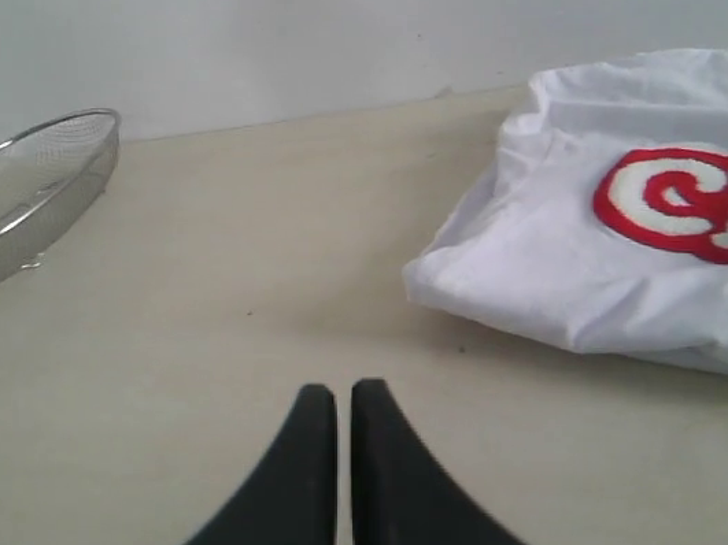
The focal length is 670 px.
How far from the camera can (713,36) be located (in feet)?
1.940

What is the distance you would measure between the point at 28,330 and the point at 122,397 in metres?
0.164

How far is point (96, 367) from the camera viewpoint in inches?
19.28

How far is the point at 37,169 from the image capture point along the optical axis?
829 millimetres

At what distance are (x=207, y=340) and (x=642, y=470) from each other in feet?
0.955

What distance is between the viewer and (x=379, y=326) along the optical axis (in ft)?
1.444

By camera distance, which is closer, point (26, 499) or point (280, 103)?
point (26, 499)

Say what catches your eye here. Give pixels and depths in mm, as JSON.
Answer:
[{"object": "shirt", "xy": [616, 236], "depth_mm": 411}]

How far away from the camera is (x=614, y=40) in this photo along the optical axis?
61.8cm

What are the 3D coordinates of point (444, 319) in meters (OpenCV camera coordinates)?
(0.051, 0.030, 0.429)

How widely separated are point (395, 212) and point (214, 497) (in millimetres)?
275

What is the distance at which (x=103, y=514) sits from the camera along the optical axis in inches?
14.72

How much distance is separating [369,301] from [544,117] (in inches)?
8.46

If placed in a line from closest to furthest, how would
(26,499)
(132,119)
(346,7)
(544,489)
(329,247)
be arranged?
(544,489) < (26,499) < (329,247) < (346,7) < (132,119)

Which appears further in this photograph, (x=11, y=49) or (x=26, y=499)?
(x=11, y=49)

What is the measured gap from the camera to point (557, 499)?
31.3cm

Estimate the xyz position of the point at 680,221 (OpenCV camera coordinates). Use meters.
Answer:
(0.188, -0.031, 0.412)

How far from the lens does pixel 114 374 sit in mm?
476
